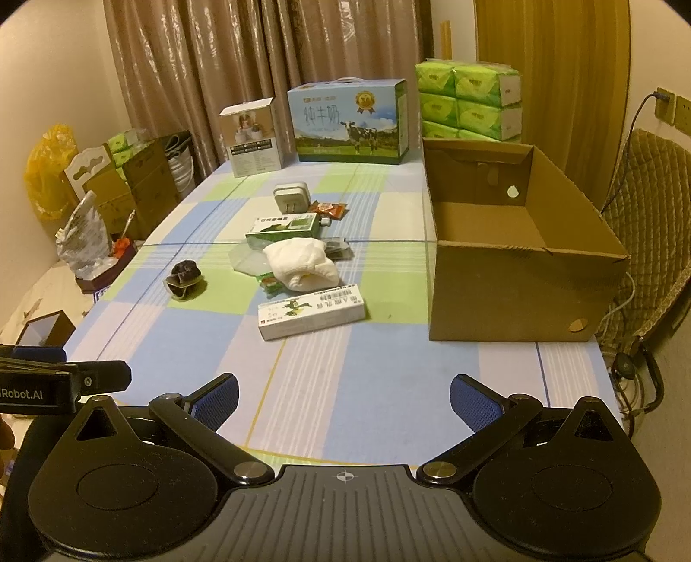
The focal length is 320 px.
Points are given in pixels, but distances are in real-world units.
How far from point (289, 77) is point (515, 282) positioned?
62.05 inches

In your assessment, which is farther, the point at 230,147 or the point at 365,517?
the point at 230,147

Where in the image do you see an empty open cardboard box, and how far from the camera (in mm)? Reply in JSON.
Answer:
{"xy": [514, 251], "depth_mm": 254}

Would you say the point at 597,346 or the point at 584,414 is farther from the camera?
the point at 597,346

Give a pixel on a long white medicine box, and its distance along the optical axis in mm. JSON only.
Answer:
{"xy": [311, 310], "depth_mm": 373}

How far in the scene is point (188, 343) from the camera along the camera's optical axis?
38.8cm

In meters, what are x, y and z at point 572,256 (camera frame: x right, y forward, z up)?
(0.210, 0.242, 0.040)

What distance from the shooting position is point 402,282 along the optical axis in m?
0.431

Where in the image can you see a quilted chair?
[648,208]

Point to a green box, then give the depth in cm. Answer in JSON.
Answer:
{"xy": [283, 227], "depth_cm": 51.0}

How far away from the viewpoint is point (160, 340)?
39.8 cm

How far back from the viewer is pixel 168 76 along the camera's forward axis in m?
1.317

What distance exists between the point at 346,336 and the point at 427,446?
0.517ft

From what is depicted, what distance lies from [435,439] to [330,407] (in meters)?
0.106

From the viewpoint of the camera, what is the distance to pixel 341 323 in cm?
38.7

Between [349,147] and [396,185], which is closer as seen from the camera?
[396,185]

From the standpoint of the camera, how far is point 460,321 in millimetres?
325

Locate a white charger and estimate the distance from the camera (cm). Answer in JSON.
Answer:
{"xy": [293, 197], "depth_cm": 56.3}

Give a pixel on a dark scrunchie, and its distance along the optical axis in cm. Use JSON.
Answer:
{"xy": [185, 278], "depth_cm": 44.2}

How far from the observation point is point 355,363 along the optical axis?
0.343 meters

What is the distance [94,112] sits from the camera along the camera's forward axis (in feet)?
4.299

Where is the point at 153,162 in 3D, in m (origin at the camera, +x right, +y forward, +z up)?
(-0.889, 1.224, 0.638)
